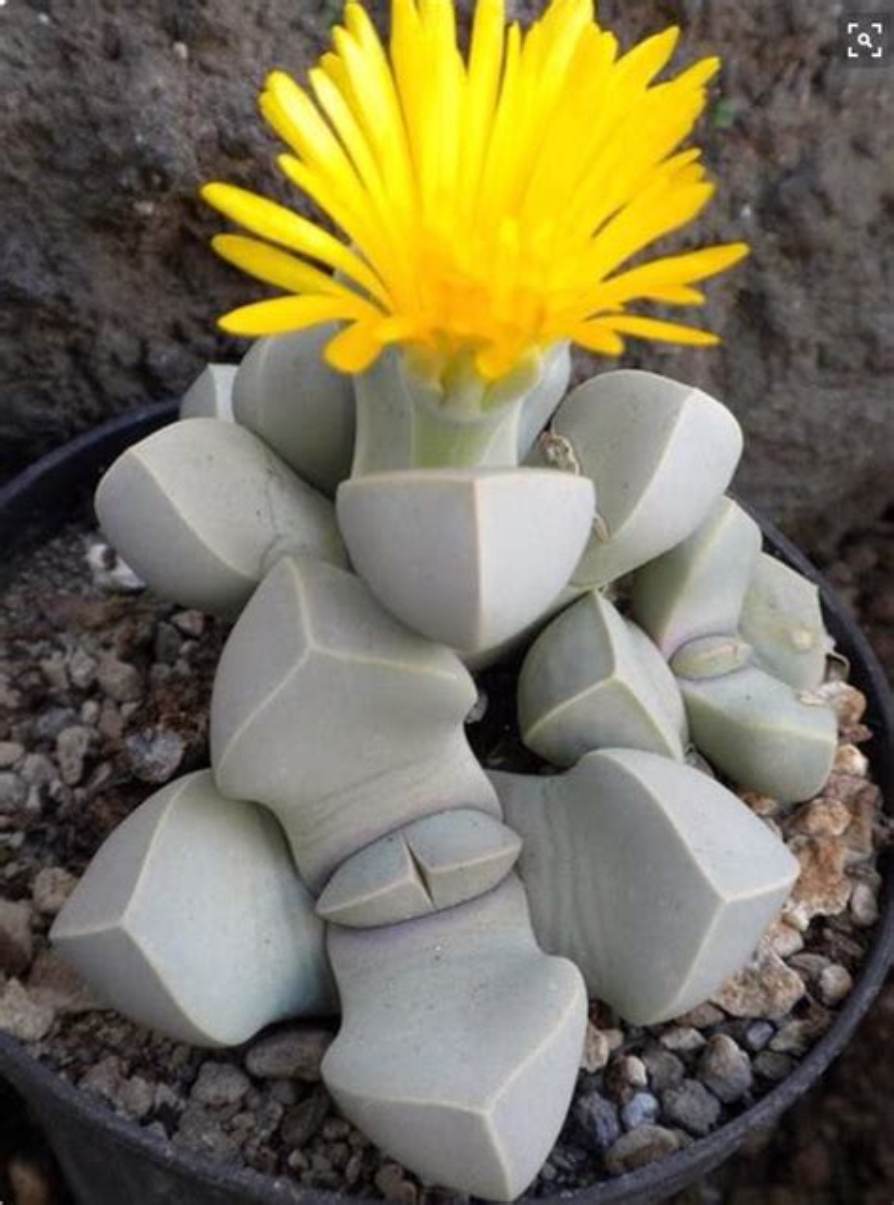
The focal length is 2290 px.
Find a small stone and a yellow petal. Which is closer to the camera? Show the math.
Small stone: at (289, 1055), depth ≈ 20.3 cm
Yellow petal: at (289, 232), depth ≈ 17.3 cm
Compare the depths: 17.3 < 20.3
Closer: yellow petal
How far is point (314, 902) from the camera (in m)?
0.202
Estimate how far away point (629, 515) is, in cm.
20.3
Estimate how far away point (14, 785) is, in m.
0.226
